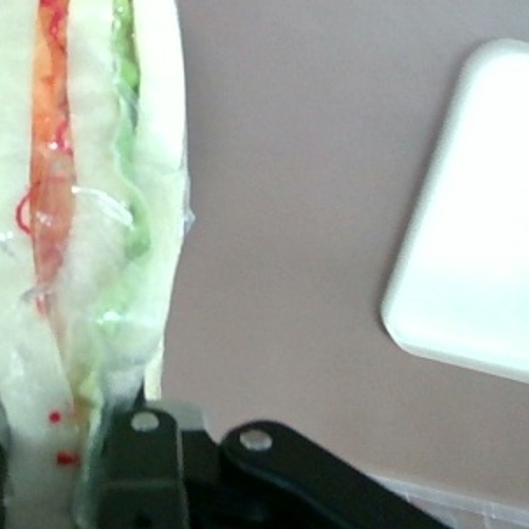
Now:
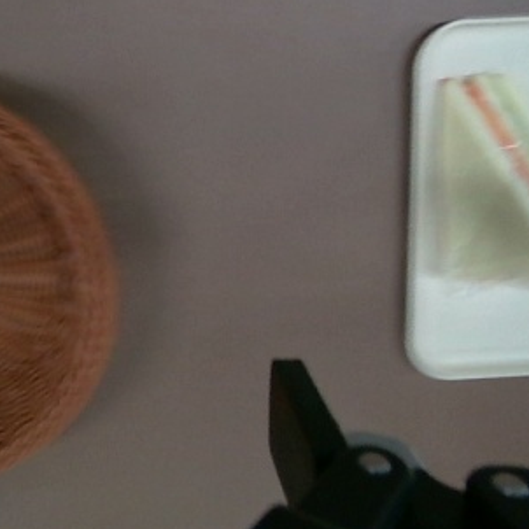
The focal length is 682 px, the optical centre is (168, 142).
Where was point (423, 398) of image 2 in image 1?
[379, 356]
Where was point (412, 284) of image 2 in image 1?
[401, 262]
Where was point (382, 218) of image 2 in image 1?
[397, 193]
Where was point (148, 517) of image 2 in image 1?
hidden
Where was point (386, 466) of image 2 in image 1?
on the gripper
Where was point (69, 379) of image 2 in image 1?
hidden
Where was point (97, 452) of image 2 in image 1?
hidden
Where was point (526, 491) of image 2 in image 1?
on the gripper
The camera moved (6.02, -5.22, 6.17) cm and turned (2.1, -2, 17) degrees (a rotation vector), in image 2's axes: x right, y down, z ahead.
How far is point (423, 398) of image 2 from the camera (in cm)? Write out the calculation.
Match in image 1: (379, 356)
Lens distortion: small
Corrected for the turn = (379, 356) rotated by (-2.1, 2, -17) degrees = (466, 310)
Parallax in y = 310 − 398 = -88 px
Pixels from centre = 310 − 142 = 168 px
Depth = (focal length × move down − pixels from centre × move ahead) / parallax = (682 × (-5.22) − 168 × 6.17) / (-88) = (-3560.04 − 1036.56) / (-88) = -4596.6 / (-88) = 52.2 cm
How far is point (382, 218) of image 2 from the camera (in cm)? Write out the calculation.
Match in image 1: (397, 193)
Lens distortion: small
Corrected for the turn = (397, 193) rotated by (-2.1, 2, -17) degrees = (433, 145)
Parallax in y = 145 − 218 = -73 px
Pixels from centre = 145 − 142 = 3 px
Depth = (focal length × move down − pixels from centre × move ahead) / parallax = (682 × (-5.22) − 3 × 6.17) / (-73) = (-3560.04 − 18.51) / (-73) = -3578.55 / (-73) = 49.0 cm
